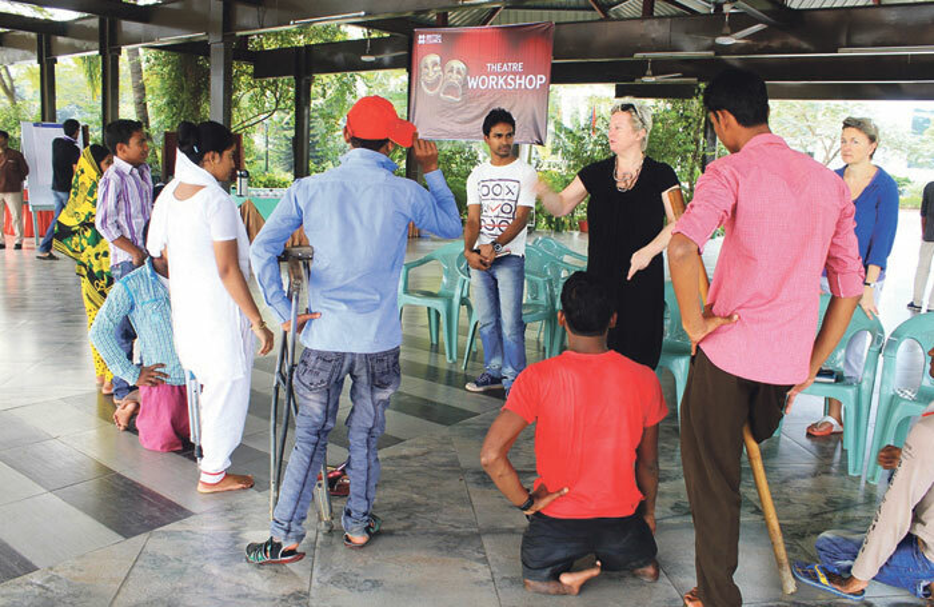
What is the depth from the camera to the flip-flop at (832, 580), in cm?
254.3
